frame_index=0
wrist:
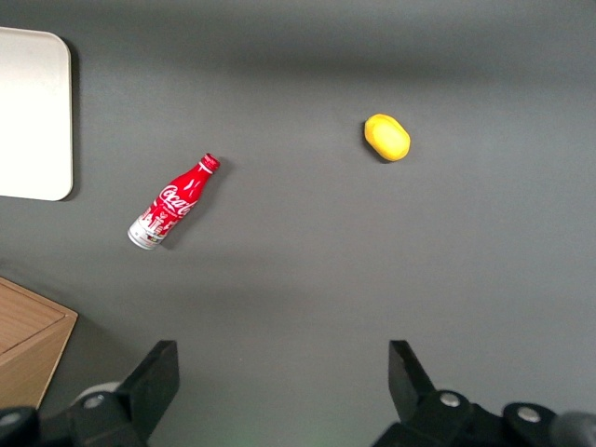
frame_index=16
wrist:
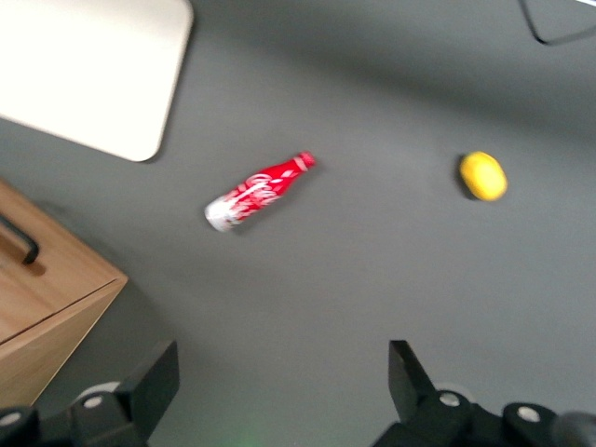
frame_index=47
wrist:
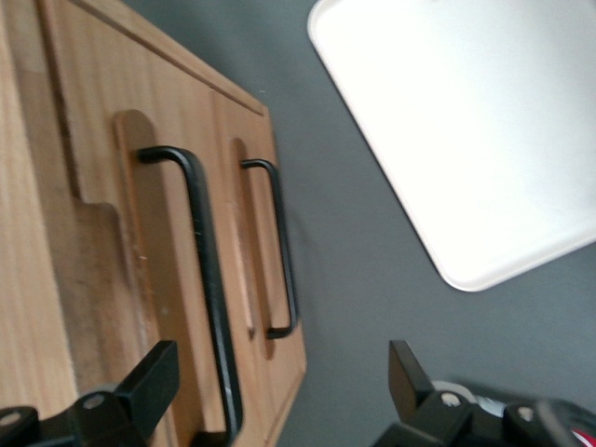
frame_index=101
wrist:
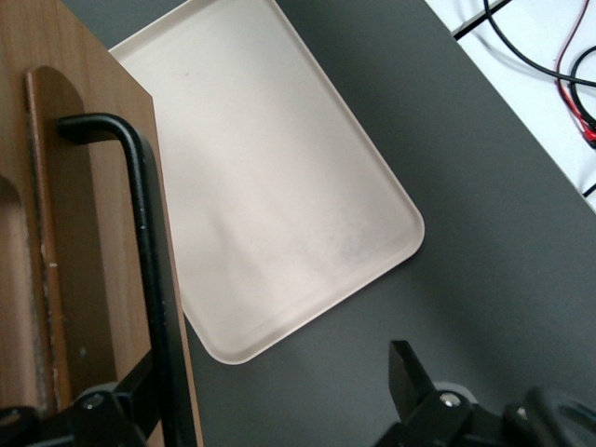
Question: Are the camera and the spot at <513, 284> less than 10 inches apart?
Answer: no

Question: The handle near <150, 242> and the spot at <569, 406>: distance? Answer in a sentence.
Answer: The handle near <150, 242> and the spot at <569, 406> are 5.3 inches apart.

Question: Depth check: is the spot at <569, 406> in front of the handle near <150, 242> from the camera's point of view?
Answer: yes

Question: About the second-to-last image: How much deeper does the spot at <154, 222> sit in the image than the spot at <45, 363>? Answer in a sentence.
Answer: The distance from the camera to the spot at <154, 222> minus the distance to the spot at <45, 363> comes out to 2.0 inches.

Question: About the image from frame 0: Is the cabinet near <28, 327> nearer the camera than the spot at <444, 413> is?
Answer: no

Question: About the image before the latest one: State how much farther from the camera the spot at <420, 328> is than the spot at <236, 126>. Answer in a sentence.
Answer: The spot at <420, 328> is more remote from the camera than the spot at <236, 126> by 4.3 inches.

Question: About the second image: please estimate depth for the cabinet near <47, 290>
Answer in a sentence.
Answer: The depth of the cabinet near <47, 290> is 19.4 inches.

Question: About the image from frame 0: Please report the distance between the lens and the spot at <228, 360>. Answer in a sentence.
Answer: Along the camera's viewing axis, the spot at <228, 360> is 26.4 inches out.

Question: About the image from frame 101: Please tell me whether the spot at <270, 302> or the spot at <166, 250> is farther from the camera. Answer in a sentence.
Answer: Looking at the spot at <270, 302> and the spot at <166, 250>, the one further back is the spot at <270, 302>.

